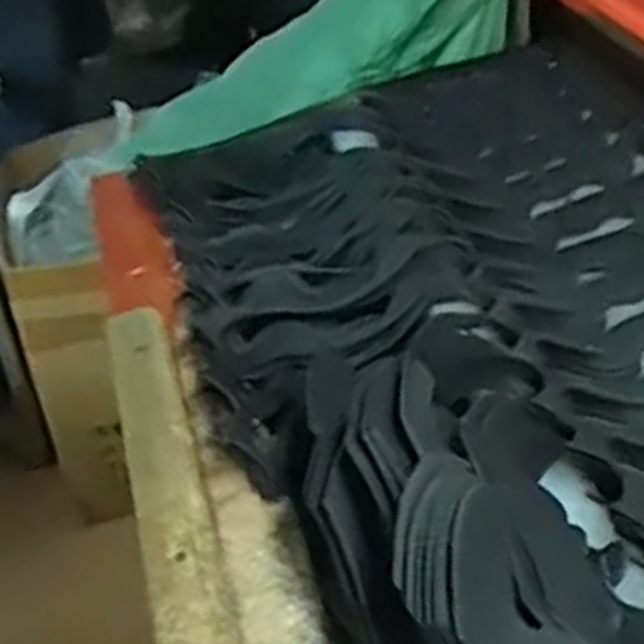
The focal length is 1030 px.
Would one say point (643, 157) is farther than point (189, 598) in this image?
Yes

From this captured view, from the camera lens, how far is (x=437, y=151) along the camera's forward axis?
89.1cm

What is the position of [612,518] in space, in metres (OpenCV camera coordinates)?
(0.162, 0.110, 0.572)

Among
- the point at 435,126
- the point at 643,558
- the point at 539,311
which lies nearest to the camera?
the point at 643,558

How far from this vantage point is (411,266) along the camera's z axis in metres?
0.790

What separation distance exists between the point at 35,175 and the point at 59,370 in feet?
1.228

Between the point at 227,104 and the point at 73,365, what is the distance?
2.502ft

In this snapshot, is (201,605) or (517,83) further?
(517,83)

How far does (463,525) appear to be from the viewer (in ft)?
1.625

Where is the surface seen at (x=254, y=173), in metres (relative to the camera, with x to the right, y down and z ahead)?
(-0.062, -0.137, 0.945)

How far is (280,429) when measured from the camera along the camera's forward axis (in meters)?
0.668

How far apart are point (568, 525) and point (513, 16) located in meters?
0.698

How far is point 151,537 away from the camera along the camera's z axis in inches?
22.85

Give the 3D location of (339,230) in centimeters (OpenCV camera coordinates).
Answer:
(1.4, -7.6, 84.8)

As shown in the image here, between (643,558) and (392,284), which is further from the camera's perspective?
(392,284)

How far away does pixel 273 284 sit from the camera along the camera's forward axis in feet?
2.669

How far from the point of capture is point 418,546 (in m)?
0.480

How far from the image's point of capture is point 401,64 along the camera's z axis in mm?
1041

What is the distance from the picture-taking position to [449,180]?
0.857 m

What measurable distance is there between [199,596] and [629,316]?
34.7 cm

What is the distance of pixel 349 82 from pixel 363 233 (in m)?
0.261

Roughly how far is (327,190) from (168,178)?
0.165 meters

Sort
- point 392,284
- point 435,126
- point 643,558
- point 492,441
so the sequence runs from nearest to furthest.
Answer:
1. point 643,558
2. point 492,441
3. point 392,284
4. point 435,126
